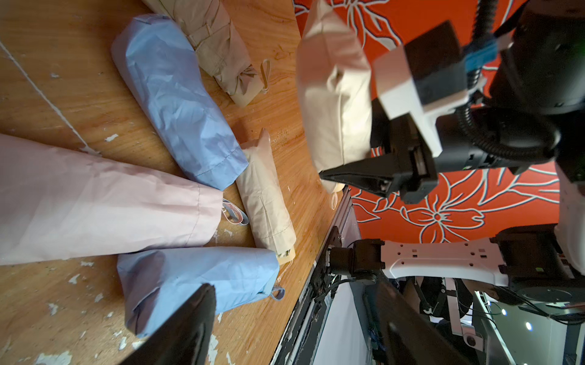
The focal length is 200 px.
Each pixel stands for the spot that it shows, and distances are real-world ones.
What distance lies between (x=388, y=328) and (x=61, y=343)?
220 mm

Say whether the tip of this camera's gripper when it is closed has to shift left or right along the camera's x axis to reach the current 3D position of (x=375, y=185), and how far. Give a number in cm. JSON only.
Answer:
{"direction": "right", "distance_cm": 8.2}

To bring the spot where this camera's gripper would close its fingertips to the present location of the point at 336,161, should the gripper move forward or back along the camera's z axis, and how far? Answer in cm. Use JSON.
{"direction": "forward", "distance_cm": 10.3}

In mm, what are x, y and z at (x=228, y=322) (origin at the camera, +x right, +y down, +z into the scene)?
(-88, 177, 265)

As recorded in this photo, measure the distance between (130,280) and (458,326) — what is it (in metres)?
0.97

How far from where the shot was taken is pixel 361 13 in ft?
1.85

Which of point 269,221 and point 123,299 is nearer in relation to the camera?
point 123,299

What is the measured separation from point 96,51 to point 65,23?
0.02 m

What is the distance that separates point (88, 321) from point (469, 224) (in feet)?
2.88

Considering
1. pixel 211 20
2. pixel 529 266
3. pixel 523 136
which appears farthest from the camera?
pixel 529 266

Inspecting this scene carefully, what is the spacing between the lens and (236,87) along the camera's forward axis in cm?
28.6

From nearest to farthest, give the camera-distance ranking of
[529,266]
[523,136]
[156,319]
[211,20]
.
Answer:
[156,319] → [523,136] → [211,20] → [529,266]

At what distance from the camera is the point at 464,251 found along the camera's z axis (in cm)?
39.5

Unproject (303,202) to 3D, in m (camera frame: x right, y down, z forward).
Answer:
(0.017, 0.055, 0.472)

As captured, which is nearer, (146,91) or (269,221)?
(146,91)

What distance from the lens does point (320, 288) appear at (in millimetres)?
479

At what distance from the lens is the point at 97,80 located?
18.0 cm

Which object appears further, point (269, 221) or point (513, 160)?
point (269, 221)

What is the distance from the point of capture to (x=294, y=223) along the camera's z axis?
0.43 m

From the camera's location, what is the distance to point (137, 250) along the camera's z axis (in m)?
0.17

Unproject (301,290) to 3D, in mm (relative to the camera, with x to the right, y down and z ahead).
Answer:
(12, 218, 421)

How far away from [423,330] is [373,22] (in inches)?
27.00

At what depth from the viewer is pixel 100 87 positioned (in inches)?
7.13

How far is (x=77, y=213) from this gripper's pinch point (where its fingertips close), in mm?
143

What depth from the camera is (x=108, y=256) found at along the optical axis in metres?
0.17

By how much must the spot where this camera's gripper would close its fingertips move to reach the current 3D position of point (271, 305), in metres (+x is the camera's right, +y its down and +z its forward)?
(-0.040, 0.150, 0.244)

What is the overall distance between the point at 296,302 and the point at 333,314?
19.8 centimetres
